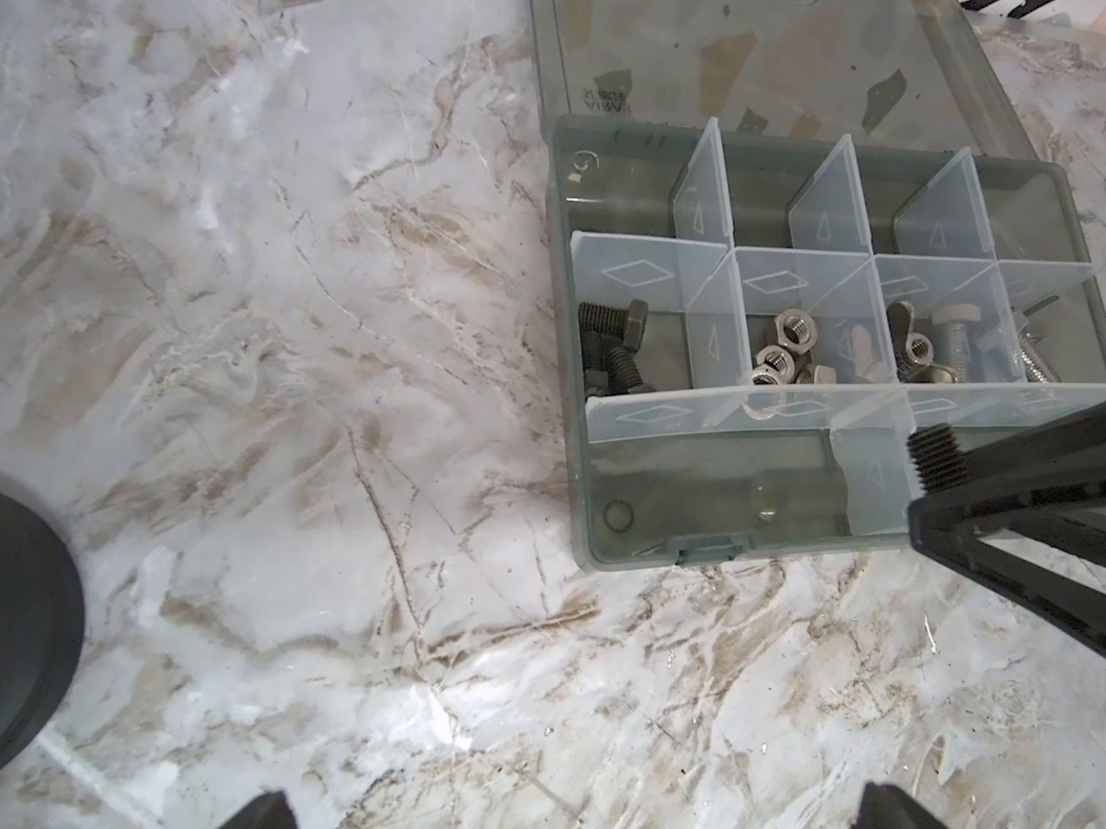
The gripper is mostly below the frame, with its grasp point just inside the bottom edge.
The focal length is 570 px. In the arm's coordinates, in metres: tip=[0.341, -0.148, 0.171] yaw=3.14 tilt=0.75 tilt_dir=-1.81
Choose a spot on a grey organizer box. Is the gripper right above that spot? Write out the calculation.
Grey organizer box: pixel (718, 468)
Going straight down, the gripper lands at: (502, 719)
Offset right in the image: about 0.106 m
Offset up in the image: about 0.112 m
Image right, in the arm's axes = (cos(yaw), sin(yaw)) = (cos(3.14), sin(3.14)) = (-1.000, 0.002)
Image up, in the arm's axes = (-sin(yaw), cos(yaw)) = (-0.002, -1.000)
Move = offset right * image right + offset up * image up = 0.106 * (-1.000, 0.002) + 0.112 * (-0.002, -1.000) = (-0.106, -0.112) m
New position = tip + move = (0.341, -0.148) + (-0.106, -0.112) = (0.235, -0.260) m
Distance to move = sqrt((-0.106)^2 + (-0.112)^2) = 0.154 m
Lined up (within 0.02 m)? 0.154 >= 0.02, so no
